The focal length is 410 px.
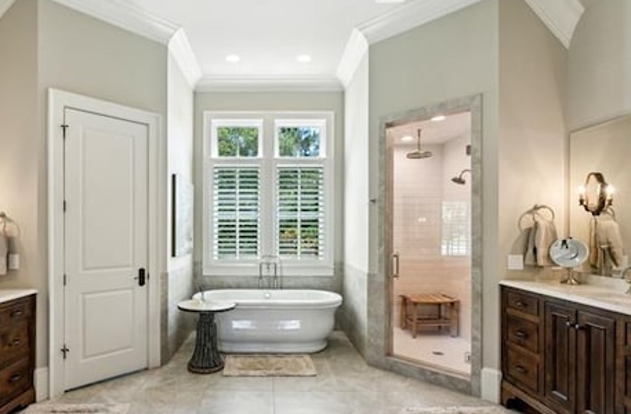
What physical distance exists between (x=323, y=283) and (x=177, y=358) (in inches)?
84.1

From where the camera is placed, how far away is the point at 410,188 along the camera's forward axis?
5.84 m

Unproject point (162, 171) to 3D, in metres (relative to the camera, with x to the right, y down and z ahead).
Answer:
(-1.53, -0.35, 3.90)

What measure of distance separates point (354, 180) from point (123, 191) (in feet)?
8.56

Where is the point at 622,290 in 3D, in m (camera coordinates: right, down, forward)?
(2.16, 0.61, 3.14)

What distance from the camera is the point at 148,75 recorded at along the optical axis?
3.90 meters

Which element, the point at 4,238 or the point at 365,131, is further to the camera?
the point at 365,131

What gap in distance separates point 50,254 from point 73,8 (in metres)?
2.10

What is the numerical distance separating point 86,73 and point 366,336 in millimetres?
3663

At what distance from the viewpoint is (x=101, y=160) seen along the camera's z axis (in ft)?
11.3

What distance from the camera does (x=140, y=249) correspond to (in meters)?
3.70

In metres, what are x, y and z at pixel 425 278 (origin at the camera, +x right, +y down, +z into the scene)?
(1.45, 0.97, 5.60)

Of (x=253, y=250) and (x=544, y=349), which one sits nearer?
(x=544, y=349)

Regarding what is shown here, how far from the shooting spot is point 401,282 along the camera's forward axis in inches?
220

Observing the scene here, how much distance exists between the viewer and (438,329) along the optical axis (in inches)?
207

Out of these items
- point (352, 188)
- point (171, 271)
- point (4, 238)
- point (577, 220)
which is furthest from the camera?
point (352, 188)

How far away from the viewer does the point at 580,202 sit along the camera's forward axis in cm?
349

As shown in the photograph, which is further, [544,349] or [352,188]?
[352,188]

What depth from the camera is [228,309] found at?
3.97 metres

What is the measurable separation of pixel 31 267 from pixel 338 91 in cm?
418

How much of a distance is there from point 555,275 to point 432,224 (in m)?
2.26

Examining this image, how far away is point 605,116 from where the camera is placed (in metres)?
3.37

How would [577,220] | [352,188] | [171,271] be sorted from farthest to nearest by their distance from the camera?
[352,188], [171,271], [577,220]
